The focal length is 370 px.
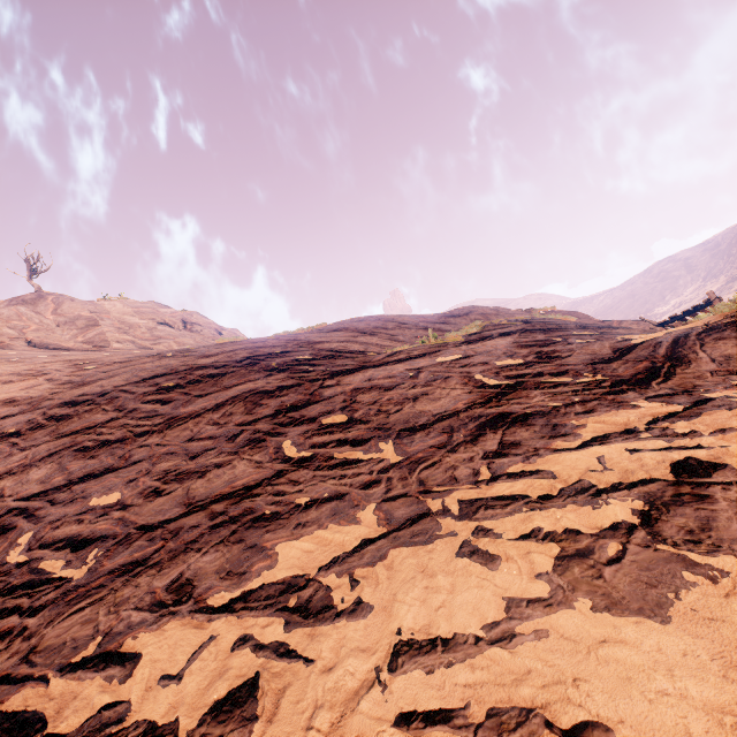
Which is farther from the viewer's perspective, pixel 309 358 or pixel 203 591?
pixel 309 358

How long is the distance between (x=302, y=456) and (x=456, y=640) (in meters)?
3.05

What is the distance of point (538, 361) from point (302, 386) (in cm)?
406

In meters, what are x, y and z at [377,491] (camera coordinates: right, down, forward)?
(0.08, 1.11, 3.34)

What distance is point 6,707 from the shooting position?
81.9 inches

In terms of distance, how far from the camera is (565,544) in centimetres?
207

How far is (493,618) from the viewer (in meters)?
1.73

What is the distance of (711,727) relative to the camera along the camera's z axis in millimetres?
1105

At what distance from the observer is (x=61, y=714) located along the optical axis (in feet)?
6.38

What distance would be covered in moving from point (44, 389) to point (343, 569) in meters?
10.8

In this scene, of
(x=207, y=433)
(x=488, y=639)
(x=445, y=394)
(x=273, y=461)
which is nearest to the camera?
(x=488, y=639)

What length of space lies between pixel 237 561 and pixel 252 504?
832 millimetres

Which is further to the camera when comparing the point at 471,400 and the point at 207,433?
the point at 207,433

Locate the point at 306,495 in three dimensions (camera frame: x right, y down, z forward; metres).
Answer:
(-0.60, 1.24, 3.59)

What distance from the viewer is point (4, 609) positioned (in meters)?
3.06

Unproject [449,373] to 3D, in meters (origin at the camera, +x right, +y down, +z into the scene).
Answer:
(1.34, 0.09, 6.07)

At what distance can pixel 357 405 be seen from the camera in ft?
18.4

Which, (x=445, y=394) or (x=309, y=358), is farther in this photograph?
(x=309, y=358)

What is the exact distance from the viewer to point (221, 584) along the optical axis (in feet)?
8.69

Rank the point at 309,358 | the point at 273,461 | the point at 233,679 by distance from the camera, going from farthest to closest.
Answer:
the point at 309,358 > the point at 273,461 > the point at 233,679

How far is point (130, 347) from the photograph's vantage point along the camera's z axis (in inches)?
862

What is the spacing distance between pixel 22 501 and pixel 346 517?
4.98m

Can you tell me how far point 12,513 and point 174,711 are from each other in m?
4.75
